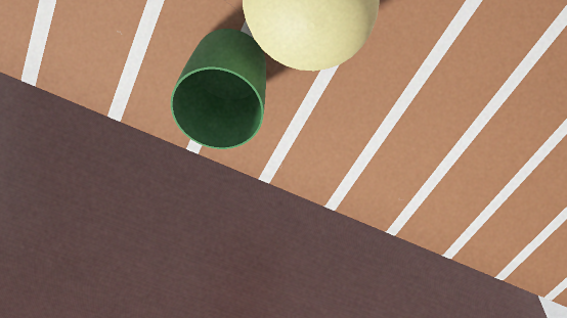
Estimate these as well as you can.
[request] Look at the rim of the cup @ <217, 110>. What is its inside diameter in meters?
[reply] 0.04
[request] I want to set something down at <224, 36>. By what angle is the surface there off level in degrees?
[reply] 86
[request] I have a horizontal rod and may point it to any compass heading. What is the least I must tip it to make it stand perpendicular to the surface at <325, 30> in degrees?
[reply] 79
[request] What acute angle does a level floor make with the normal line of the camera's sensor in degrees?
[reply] 56
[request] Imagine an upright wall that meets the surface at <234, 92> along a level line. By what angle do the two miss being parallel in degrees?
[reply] 90
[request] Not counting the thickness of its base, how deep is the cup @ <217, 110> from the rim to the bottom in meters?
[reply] 0.05
